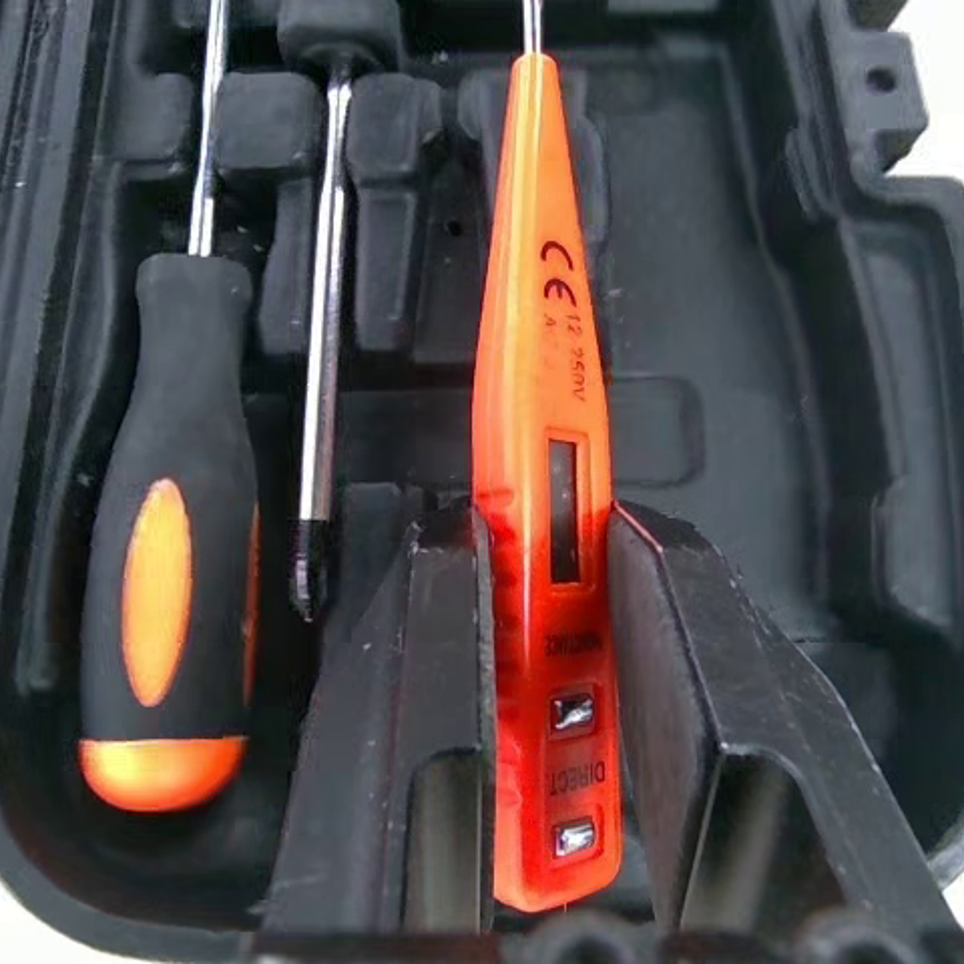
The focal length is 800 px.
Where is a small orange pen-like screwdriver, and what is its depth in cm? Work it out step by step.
Location: (545, 404)
Endpoints: (473, 458), (611, 453)
Apparent span = √((611 − 473)² + (458 − 453)²) = 138 px
Actual span ≈ 1.8 cm
Depth = focal length × actual span / apparent span = 800 × 1.8 / 138 = 10.4 cm
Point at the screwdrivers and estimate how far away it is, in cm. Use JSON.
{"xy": [167, 585], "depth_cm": 10.9}
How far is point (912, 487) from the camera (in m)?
0.111
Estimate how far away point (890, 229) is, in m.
0.122
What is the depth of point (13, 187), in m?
0.127
